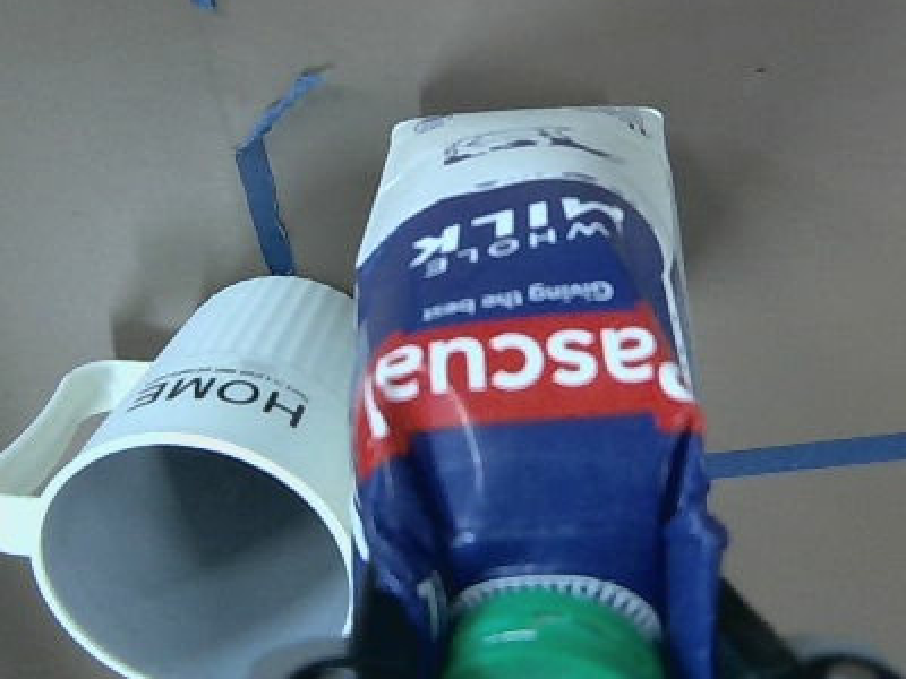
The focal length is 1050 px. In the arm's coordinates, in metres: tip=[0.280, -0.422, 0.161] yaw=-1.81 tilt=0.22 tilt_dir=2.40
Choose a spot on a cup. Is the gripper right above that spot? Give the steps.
Cup: pixel (189, 537)
Where the gripper would land: (556, 231)
Offset right in the image ≈ -0.107 m
Offset up in the image ≈ -0.084 m
Image right, in the arm's axes = (cos(yaw), sin(yaw)) = (cos(-1.81), sin(-1.81)) = (-0.237, -0.972)
Image up, in the arm's axes = (-sin(yaw), cos(yaw)) = (0.972, -0.237)
Move = offset right × image right + offset up × image up = -0.107 × (-0.237, -0.972) + (-0.084) × (0.972, -0.237) = (-0.056, 0.124) m
Target = tip + move = (0.280, -0.422) + (-0.056, 0.124) = (0.224, -0.298) m
Length of the move = √((-0.056)² + 0.124²) = 0.136 m
Lined up (within 0.02 m)? 0.136 ≥ 0.02, so no
